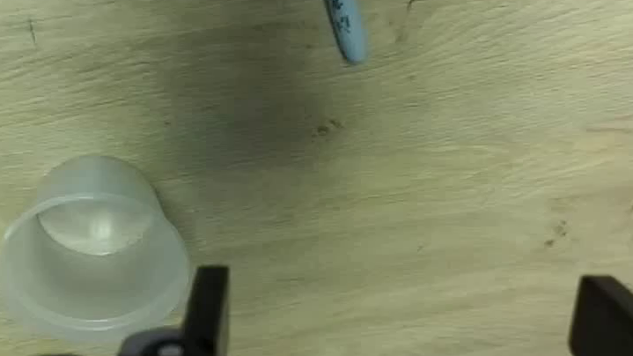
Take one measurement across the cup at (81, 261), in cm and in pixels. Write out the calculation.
True span ≈ 11.7 cm
Opposite edges: (5, 305), (165, 213)
Apparent span = √((165 − 5)² + (305 − 213)²) = 185 px
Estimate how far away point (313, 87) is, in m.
0.445
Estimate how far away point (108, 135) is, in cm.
43.3
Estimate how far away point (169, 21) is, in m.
0.395
